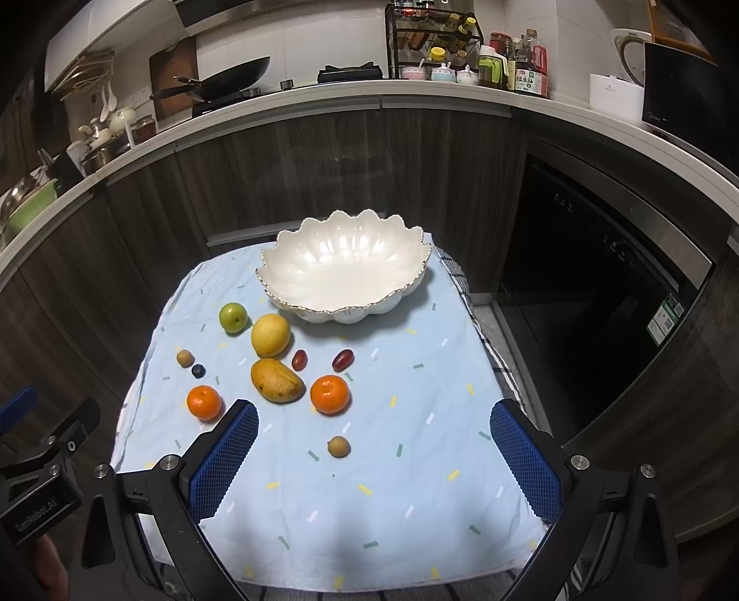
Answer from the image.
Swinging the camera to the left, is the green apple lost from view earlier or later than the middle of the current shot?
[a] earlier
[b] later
b
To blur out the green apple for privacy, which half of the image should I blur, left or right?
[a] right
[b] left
b
